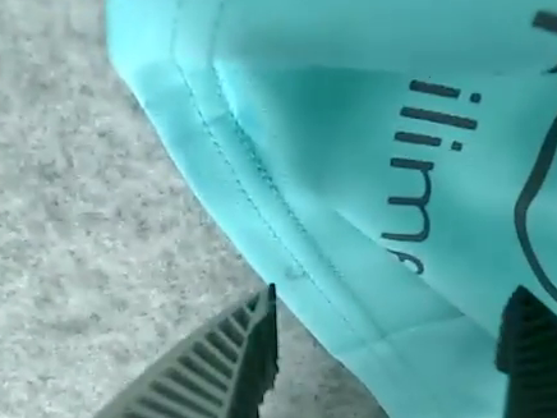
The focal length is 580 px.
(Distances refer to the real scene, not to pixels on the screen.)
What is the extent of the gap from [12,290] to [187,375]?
0.09 m

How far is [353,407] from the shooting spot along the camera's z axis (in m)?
0.21

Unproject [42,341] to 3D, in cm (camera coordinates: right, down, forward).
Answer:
(-7.2, 4.1, 18.5)

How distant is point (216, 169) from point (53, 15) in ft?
0.15

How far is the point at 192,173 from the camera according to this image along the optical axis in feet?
0.46

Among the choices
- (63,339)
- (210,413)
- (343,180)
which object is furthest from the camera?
(63,339)

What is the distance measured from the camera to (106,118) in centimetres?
13.2

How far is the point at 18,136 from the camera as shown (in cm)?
13.7

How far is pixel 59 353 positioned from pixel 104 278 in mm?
39

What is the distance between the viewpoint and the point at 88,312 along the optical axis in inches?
6.93

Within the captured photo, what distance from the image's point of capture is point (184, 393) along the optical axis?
9.7cm

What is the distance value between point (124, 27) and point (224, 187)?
0.04 m

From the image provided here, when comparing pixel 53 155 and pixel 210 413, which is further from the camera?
pixel 53 155

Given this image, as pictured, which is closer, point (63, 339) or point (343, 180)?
point (343, 180)

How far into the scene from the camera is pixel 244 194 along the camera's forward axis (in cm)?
14.2

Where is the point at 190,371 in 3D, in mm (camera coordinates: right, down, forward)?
(-15, 28, 103)

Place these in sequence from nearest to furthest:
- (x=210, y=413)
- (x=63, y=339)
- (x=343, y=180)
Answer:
(x=210, y=413) < (x=343, y=180) < (x=63, y=339)

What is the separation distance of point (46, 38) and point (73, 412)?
13.7cm

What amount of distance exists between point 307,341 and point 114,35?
11.1 centimetres

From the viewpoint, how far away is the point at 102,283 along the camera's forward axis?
0.17m

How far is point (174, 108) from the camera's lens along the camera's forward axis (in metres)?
0.13

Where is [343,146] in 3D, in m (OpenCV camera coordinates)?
(0.014, -0.013, 0.123)
